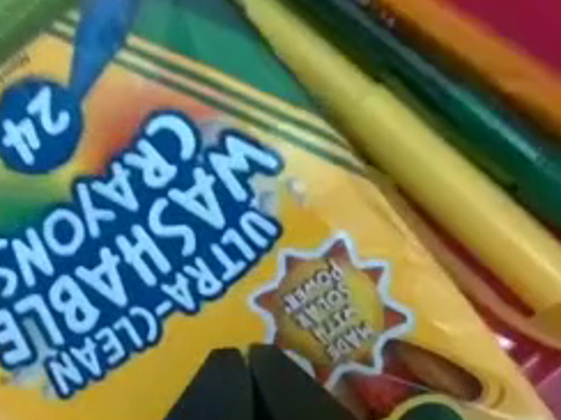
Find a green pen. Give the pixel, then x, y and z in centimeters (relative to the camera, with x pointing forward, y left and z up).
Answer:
(403,65), at (14.4, -2.2, 2.7)

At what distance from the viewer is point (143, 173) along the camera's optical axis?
0.12m

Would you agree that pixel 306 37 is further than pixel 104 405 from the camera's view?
Yes

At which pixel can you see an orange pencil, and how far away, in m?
[518, 65], 0.145 m

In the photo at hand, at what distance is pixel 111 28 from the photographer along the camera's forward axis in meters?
0.13

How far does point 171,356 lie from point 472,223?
58mm

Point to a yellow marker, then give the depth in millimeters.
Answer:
[426, 180], 138 millimeters

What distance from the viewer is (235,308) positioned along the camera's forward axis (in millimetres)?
119

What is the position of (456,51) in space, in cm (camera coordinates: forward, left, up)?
(14.4, -3.1, 2.9)

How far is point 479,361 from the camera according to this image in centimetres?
11.6

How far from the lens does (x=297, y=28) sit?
146mm

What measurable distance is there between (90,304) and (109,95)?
35 millimetres

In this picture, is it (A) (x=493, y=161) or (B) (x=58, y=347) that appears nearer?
(B) (x=58, y=347)

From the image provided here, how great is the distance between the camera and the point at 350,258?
11.8 centimetres

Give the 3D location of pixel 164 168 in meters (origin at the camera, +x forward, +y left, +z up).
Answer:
(0.121, 0.019, 0.007)

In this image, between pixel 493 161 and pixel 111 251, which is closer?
pixel 111 251

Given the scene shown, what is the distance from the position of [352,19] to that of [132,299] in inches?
2.66

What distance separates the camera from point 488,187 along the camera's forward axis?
138 millimetres

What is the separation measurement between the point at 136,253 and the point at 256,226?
0.066 ft

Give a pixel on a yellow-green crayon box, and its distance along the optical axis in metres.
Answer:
[196, 271], 0.120 metres

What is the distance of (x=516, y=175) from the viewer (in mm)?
142
